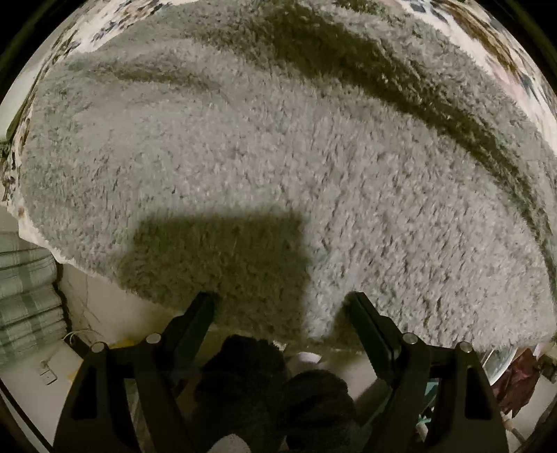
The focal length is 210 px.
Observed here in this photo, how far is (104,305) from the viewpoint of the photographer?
1.869ft

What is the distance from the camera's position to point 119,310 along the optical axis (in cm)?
57.0
